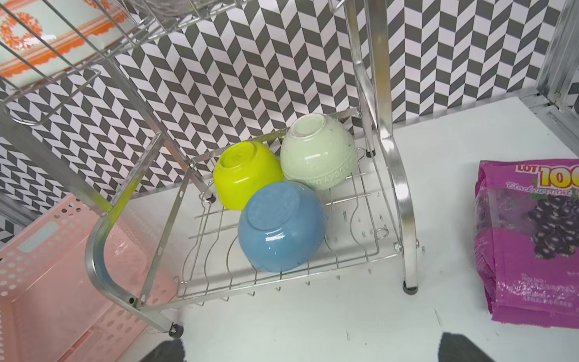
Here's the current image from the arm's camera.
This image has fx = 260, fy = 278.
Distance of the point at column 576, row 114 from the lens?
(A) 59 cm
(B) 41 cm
B
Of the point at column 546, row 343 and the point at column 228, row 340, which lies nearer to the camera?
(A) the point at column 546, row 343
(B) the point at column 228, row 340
A
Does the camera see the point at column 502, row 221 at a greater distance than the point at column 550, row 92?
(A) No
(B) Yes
A
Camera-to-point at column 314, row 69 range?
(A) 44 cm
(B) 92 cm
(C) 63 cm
A
